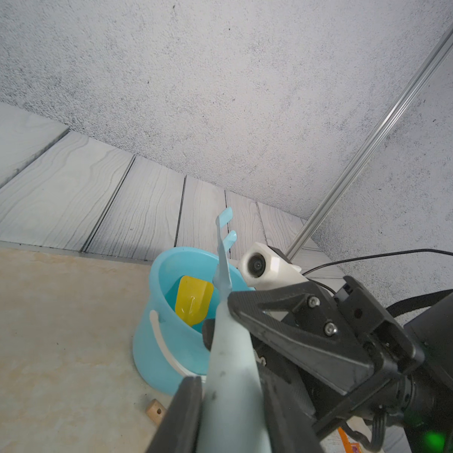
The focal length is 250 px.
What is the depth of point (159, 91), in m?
0.549
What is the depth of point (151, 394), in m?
0.429
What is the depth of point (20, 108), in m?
0.421
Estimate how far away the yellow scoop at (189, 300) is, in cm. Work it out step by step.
Physical span ≈ 6.3 cm
Edges: (176, 297), (208, 306)
Span in the image = √((208 − 176)² + (306 − 297)²) = 33 px
Depth = focal length × physical span / span in the image = 250 × 6.3 / 33 = 47.7 cm
